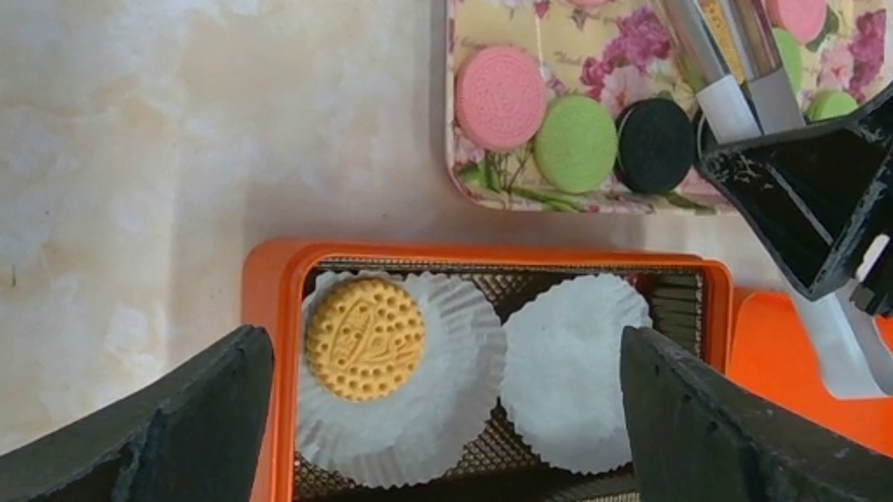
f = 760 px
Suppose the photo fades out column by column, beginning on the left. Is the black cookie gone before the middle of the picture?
no
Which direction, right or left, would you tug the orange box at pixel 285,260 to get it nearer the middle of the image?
right
